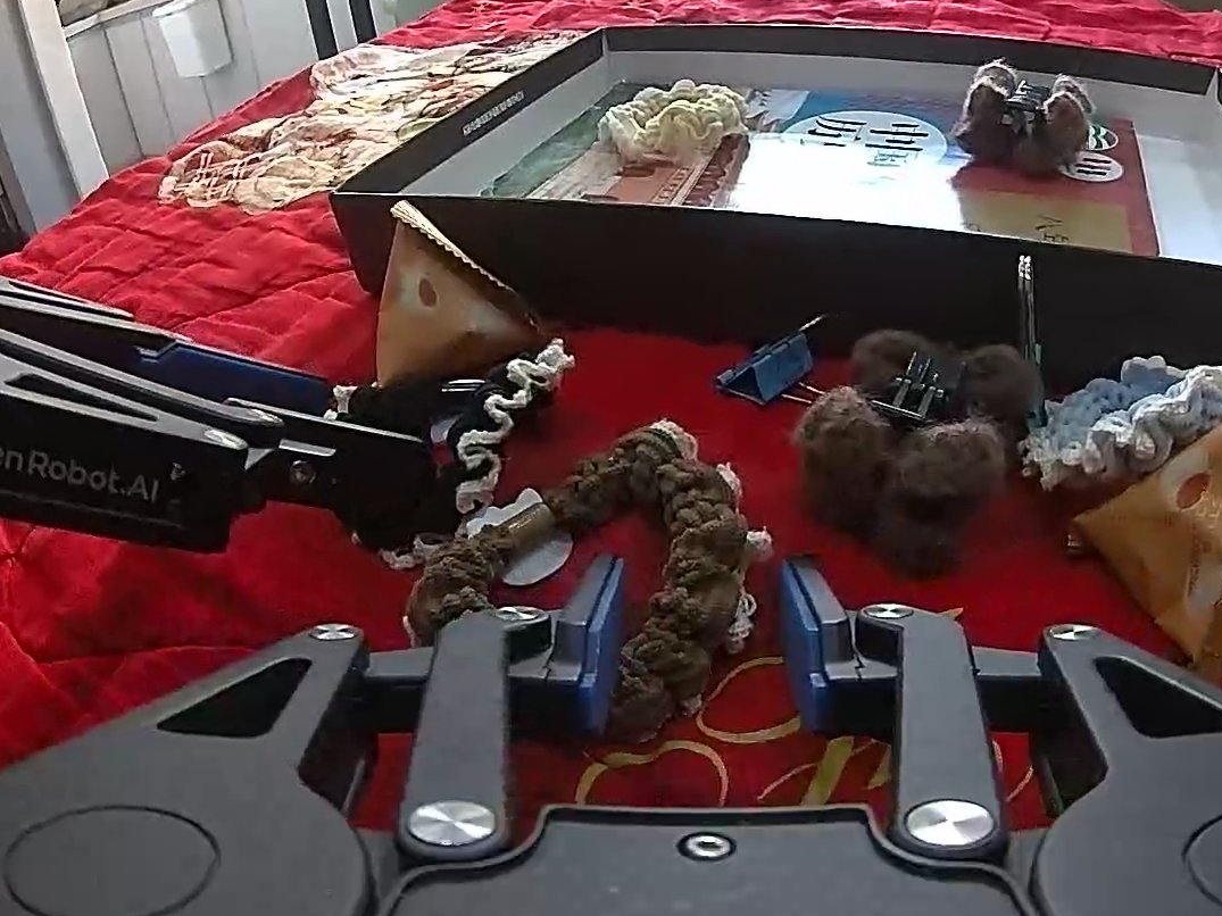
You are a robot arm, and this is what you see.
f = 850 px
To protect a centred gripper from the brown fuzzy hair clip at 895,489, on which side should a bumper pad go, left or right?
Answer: right
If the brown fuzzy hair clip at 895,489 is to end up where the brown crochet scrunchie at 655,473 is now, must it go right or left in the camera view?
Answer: left
